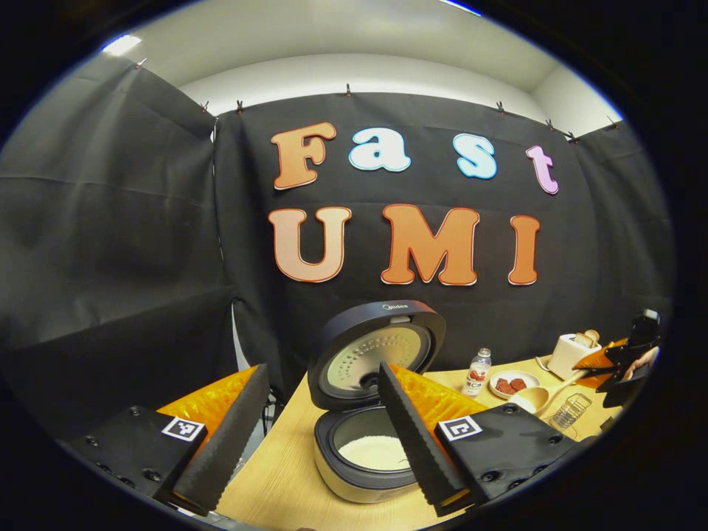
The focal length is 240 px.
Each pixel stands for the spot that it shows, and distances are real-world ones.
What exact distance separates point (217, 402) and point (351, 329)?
0.206 metres

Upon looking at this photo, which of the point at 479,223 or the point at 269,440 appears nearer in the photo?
the point at 269,440

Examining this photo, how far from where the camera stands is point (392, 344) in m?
0.350

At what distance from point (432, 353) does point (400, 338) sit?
96mm

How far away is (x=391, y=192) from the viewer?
824mm

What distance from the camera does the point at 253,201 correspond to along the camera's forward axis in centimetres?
91.9

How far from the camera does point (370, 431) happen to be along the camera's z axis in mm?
376

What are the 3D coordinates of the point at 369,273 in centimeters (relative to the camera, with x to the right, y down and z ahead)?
(5.9, 3.5, 86.0)

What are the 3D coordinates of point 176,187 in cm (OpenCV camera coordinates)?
(-60.5, -31.9, 60.8)

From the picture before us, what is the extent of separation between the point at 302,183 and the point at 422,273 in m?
0.602

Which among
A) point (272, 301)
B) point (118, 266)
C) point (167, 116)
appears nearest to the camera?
point (118, 266)

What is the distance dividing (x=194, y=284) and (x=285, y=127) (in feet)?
2.743

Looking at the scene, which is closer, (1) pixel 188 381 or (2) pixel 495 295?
(1) pixel 188 381

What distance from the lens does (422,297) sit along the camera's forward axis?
0.836 metres

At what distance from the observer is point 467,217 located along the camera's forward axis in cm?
79.0

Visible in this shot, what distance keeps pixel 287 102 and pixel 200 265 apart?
0.928 meters

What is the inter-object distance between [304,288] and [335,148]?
2.142 ft

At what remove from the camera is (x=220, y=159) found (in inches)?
32.98

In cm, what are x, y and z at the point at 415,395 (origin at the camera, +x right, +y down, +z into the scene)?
(3.6, 7.8, 10.6)

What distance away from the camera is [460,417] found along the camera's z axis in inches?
3.04

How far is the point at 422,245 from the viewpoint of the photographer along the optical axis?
821mm

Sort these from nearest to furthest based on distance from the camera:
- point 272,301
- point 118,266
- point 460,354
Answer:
point 118,266, point 460,354, point 272,301

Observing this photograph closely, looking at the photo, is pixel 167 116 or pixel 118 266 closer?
pixel 118 266
